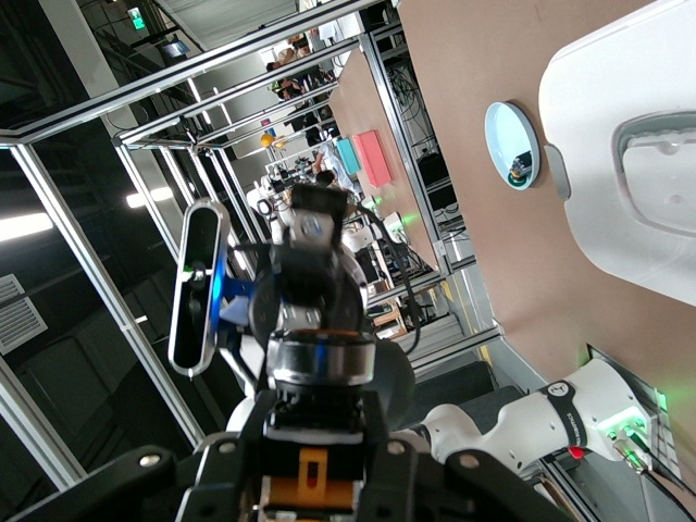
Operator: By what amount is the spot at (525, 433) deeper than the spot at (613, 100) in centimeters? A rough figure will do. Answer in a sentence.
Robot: The front-to-back separation from the spot at (613, 100) back to the spot at (525, 433) is 44cm.
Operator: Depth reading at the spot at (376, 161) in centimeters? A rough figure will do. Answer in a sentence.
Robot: The range from the camera to the spot at (376, 161) is 266cm.
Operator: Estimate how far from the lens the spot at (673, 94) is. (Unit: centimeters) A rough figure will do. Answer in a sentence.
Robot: In this image, the depth of the spot at (673, 94) is roughly 28cm.
